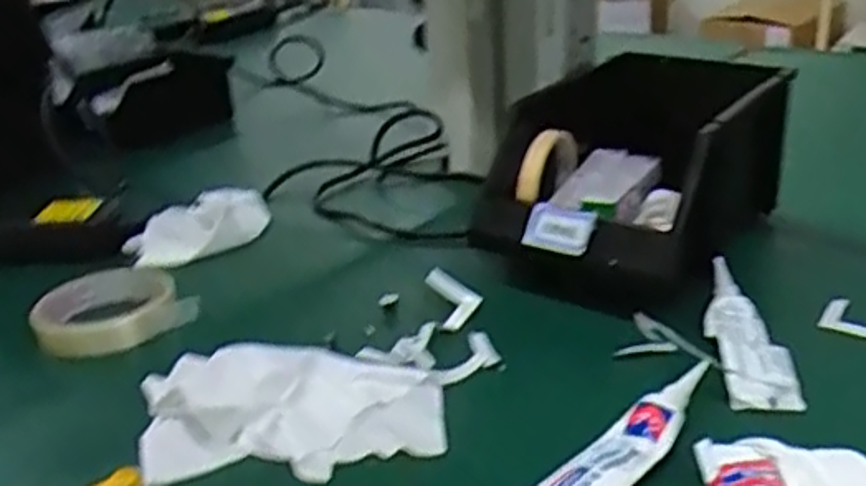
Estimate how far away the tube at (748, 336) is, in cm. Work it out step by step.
Endpoints: (714, 257), (771, 410)
True span: about 10.5 cm
Apparent span = sqrt((771 - 714)^2 + (410 - 257)^2) = 163 px
Focal length: about 920 px
Depth = focal length * true span / apparent span = 920 * 10.5 / 163 = 59.3 cm
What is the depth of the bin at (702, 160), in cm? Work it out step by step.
Endpoints: (486, 178), (780, 178)
True span: about 23.0 cm
Apparent span = 780 - 486 = 294 px
Depth = focal length * true span / apparent span = 920 * 23.0 / 294 = 72.0 cm
